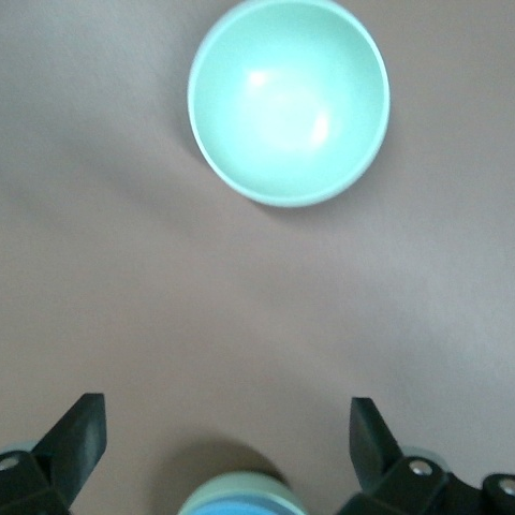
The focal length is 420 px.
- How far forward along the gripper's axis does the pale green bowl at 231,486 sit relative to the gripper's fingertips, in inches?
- 7.3 inches
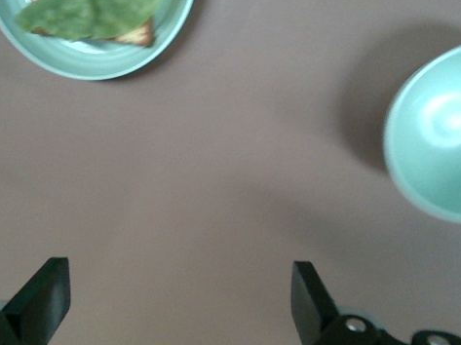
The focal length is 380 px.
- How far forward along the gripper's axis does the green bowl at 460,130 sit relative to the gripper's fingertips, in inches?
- 6.0 inches
